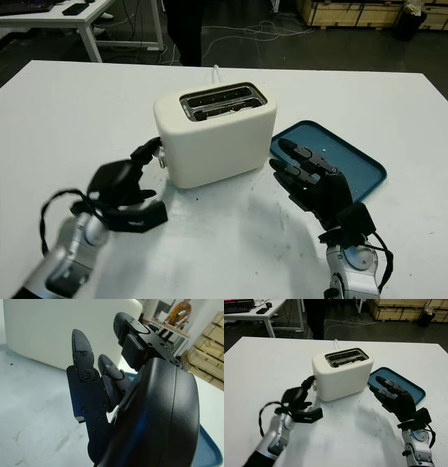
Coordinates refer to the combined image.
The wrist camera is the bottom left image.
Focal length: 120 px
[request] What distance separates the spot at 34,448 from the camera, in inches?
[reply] Looks like 5.5 in.
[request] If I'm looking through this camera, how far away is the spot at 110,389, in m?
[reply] Roughly 0.083 m.
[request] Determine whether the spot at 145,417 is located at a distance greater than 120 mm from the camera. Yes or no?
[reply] no
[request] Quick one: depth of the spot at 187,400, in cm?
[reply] Close to 6.0 cm.
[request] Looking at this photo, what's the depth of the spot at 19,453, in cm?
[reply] Around 13.1 cm.
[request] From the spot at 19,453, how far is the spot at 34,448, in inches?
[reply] Somewhere around 0.6 in.
